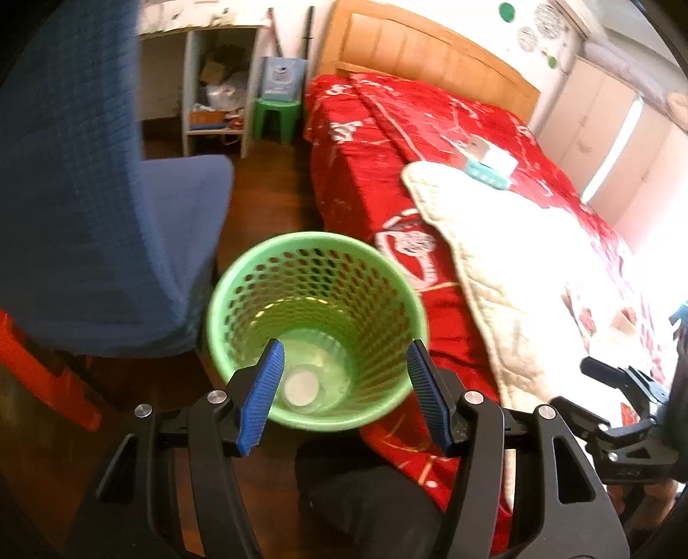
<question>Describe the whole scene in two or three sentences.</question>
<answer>A gripper with blue-padded fingers points at a light green plastic basket on a dark wooden floor. To the right is a bed with a wooden headboard, a red patterned cover and a cream quilted pad, and to the left is a chair covered in dark blue fabric. In the background are a small green stool with a bag on it and shelves holding assorted items.</answer>
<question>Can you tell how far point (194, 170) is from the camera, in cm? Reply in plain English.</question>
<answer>43.6 centimeters.</answer>
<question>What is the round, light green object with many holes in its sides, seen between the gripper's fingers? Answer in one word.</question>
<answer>Basket</answer>
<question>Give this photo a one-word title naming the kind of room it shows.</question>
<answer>Bedroom</answer>
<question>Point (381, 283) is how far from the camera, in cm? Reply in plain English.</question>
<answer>Its depth is about 39.2 centimeters.</answer>
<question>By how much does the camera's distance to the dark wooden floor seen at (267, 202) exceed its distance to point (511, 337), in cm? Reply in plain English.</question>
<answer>Around 84.9 centimeters deeper.</answer>
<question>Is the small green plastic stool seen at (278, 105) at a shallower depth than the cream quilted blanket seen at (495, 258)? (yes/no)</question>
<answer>No.</answer>
